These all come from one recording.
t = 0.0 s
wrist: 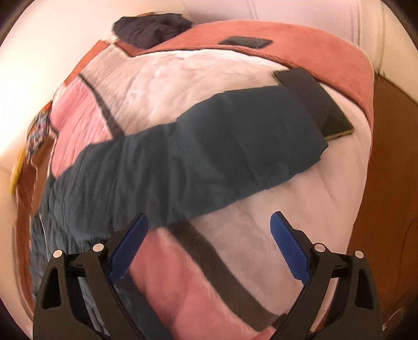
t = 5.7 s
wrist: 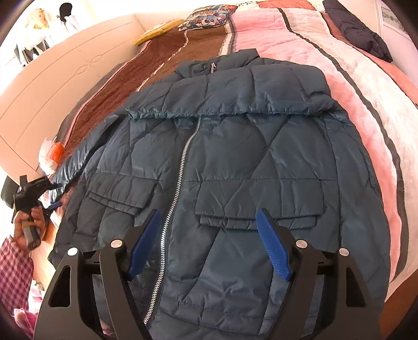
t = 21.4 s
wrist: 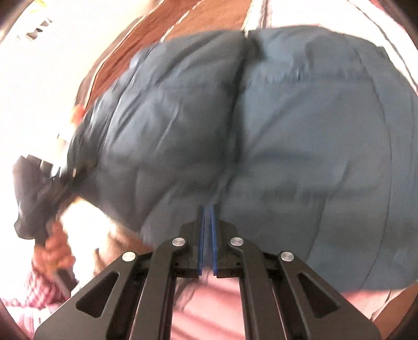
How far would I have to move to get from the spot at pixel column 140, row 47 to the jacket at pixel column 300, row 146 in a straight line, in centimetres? Looks like 62.8 cm.
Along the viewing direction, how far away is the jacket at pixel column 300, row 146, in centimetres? It's roughly 13.5 cm from the lens.
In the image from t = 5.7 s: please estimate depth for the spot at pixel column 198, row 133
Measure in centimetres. Somewhere near 24.0 cm.
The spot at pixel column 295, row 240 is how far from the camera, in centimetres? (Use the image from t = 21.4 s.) Close to 11.7 cm.
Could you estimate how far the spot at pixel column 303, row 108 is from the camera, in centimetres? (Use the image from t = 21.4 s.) The depth is 14.0 cm.
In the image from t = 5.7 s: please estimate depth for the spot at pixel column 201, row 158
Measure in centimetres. About 21.0 cm from the camera.
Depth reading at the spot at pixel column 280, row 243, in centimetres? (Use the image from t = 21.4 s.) I'd say 12.2 cm.
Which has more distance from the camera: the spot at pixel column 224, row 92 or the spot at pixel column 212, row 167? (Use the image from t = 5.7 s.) Looks like the spot at pixel column 224, row 92.
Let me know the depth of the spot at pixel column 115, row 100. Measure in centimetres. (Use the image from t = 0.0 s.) Depth: 39.9 cm.
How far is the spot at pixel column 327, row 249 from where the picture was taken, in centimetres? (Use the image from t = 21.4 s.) Somewhere near 10.1 cm.
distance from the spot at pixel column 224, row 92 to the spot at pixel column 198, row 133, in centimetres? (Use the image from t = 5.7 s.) About 9.4 cm, straight-line.
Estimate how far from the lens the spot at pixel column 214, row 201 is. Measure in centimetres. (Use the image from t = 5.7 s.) It's 17.7 cm away.
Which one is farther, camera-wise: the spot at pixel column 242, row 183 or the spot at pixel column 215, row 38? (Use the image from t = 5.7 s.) The spot at pixel column 215, row 38 is farther.
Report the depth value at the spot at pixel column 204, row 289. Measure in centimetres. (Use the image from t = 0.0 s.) Approximately 13.2 cm.
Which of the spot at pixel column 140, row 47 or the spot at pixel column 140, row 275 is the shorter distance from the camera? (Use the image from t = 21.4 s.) The spot at pixel column 140, row 275 is in front.
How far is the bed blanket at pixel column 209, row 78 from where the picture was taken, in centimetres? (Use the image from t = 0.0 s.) It's about 26.6 cm away.
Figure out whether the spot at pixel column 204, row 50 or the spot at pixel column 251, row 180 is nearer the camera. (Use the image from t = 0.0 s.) It's the spot at pixel column 251, row 180.
